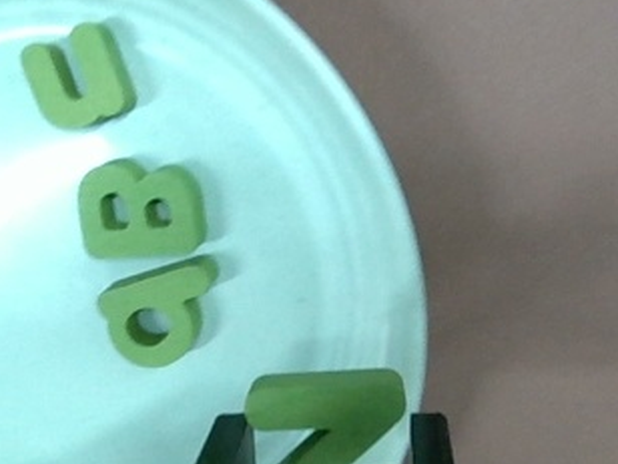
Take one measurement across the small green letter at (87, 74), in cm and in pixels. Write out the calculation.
Actual size ≈ 2.4 cm
Edge pixels: (35, 95), (121, 61)
Size in the image = sqrt((121 - 35)^2 + (95 - 61)^2) = 92 px
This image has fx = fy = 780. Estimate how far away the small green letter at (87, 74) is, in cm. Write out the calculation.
Distance = focal length * actual size / size in the image = 780 * 2.4 / 92 = 20.3 cm
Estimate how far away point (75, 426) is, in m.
0.222
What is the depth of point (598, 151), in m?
0.193
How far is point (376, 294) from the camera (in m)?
0.195
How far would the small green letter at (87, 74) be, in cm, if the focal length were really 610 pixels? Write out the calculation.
Distance = focal length * actual size / size in the image = 610 * 2.4 / 92 = 15.9 cm
